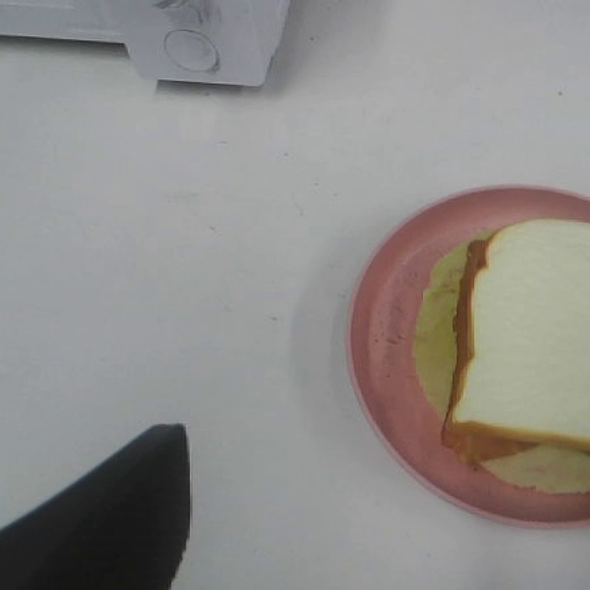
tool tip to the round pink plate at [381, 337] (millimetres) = 280
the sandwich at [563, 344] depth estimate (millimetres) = 350
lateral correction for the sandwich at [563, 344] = right
